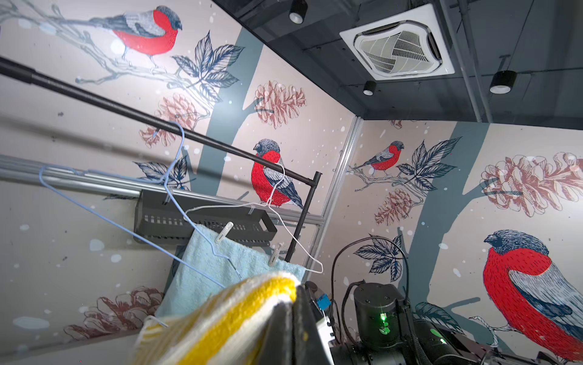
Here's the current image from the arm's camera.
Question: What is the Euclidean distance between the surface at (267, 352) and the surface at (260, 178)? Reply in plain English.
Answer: Straight-line distance, the surface at (267, 352) to the surface at (260, 178): 76.9 cm.

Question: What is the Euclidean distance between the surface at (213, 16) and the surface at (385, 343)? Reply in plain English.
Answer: Straight-line distance, the surface at (213, 16) to the surface at (385, 343): 79.6 cm.

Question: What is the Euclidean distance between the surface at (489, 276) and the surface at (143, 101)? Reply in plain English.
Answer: Straight-line distance, the surface at (489, 276) to the surface at (143, 101): 105.8 cm.

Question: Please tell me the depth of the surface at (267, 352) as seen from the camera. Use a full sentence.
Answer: The z-distance from the camera to the surface at (267, 352) is 6.1 cm.

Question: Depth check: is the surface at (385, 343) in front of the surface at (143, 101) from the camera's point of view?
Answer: Yes

